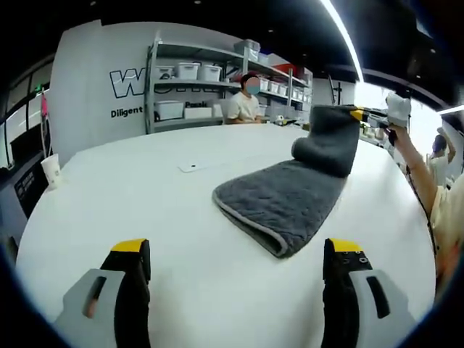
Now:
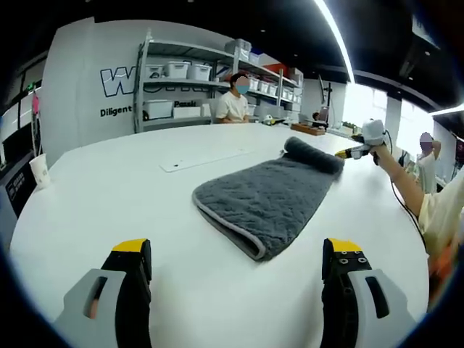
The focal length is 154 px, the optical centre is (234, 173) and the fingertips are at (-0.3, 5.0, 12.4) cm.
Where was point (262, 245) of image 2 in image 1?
[285, 242]
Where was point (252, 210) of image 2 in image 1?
[272, 209]
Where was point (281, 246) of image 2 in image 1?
[301, 243]
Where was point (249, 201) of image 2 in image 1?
[268, 200]
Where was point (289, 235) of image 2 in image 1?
[308, 233]
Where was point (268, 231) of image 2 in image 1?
[288, 229]
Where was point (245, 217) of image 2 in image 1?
[266, 216]
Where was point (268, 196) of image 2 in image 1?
[287, 196]
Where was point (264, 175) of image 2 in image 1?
[281, 175]
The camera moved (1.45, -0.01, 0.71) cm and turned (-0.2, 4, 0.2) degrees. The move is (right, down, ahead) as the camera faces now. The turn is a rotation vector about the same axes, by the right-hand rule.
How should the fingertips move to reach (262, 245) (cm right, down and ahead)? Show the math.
Match in image 1: (285, 242)
Lens distortion: too large to triangulate
Depth: about 14.1 cm
Right of the camera: about 2.8 cm
Down from the camera: about 7.2 cm
From the fingertips = (right, down, depth) - fingertips = (2.8, 7.2, 14.1) - (-0.3, 5.0, 12.4) = (3.1, 2.2, 1.7) cm
If I closed now, would that point be between the fingertips? no
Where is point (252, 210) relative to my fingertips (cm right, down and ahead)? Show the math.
Match in image 1: (272, 209)
Lens distortion: small
Without the rotation = (272, 209) rotated by (0.2, -4, -0.2) degrees = (261, 208)
Shift in x = 261 - 252 = 9 px, too small to triangulate
Depth: about 19.8 cm
Right of the camera = (x - centre x) * depth / focal length = (252 - 234) * 19.8 / 154 = 2.3 cm
Down from the camera = (y - centre y) * depth / focal length = (210 - 173) * 19.8 / 154 = 4.8 cm
From the fingertips = (right, down, depth) - fingertips = (2.3, 4.8, 19.8) - (-0.3, 5.0, 12.4) = (2.6, -0.2, 7.4) cm
If I closed now, would that point be between the fingertips? no
